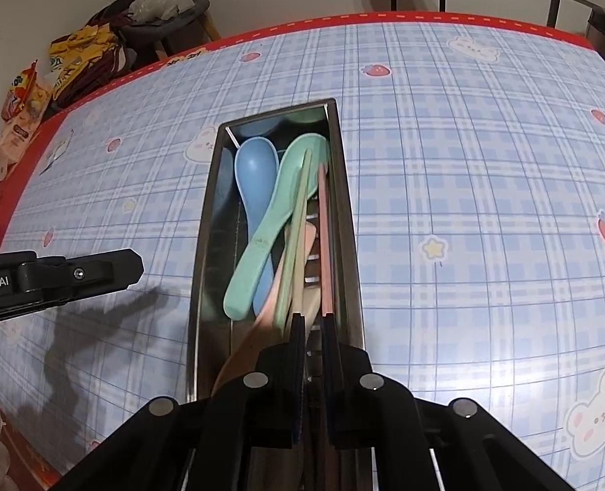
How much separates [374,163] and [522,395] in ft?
0.649

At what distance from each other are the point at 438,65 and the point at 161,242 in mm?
334

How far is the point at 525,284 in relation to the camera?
15.9 cm

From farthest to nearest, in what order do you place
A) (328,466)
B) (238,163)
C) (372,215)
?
1. (238,163)
2. (372,215)
3. (328,466)

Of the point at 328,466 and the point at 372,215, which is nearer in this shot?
the point at 328,466

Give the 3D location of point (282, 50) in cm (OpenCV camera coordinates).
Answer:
(-2.8, -26.0, 34.6)

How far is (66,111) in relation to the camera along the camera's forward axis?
0.527 m

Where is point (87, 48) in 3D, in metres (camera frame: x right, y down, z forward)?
(-0.701, -0.631, 0.640)

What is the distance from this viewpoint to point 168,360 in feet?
0.652

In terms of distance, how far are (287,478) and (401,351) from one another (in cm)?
9.9

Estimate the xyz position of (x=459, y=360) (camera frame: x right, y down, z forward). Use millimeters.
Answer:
(92, 68, 153)

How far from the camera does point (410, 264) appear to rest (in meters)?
0.187

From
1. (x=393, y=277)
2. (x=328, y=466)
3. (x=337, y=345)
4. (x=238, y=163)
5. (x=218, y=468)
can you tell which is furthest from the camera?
(x=238, y=163)

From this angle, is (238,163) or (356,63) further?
(356,63)

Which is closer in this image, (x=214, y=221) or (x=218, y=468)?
(x=218, y=468)

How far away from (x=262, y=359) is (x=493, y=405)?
0.144m

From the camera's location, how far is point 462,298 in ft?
0.553

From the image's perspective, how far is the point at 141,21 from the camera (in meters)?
0.707

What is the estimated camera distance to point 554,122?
202 millimetres

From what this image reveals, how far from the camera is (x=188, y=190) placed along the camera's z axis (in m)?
0.267

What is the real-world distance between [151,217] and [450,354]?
0.271 m

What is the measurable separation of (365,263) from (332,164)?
67 millimetres

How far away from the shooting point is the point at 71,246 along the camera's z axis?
28.7 cm
